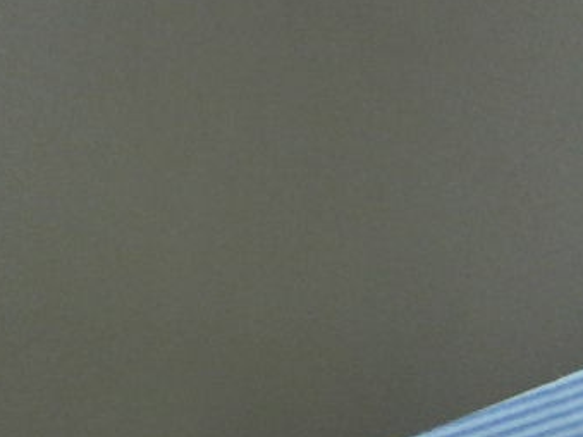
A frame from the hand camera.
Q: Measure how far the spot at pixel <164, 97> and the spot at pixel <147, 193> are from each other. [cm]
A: 2.5 centimetres
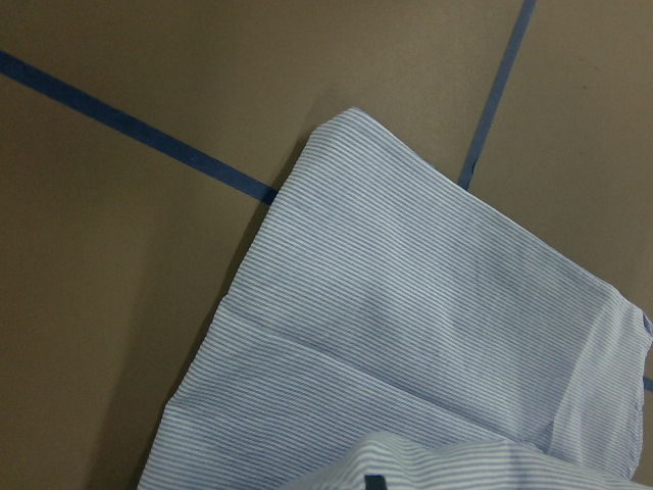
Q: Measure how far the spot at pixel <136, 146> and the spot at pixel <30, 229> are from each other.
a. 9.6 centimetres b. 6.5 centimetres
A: b
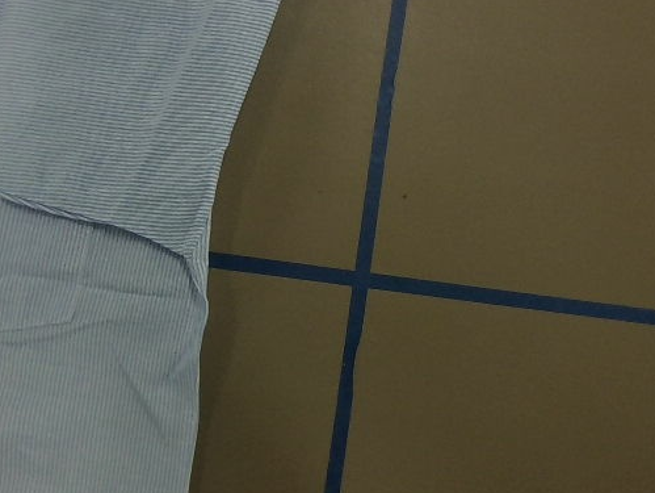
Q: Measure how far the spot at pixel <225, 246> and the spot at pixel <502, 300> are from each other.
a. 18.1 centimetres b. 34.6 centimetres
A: a
